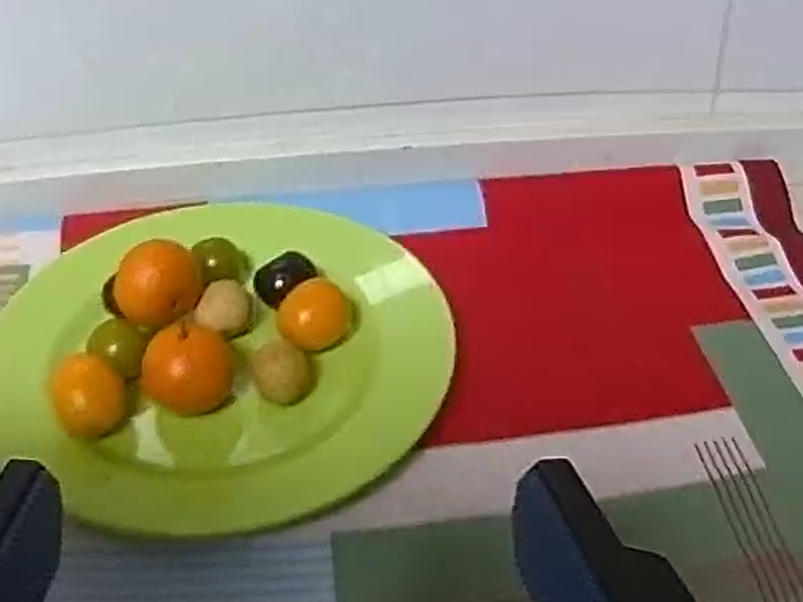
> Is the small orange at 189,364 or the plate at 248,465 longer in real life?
plate
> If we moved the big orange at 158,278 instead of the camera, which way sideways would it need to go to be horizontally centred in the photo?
right
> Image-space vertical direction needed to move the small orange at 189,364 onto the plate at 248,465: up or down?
down
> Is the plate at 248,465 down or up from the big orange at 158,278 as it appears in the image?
down
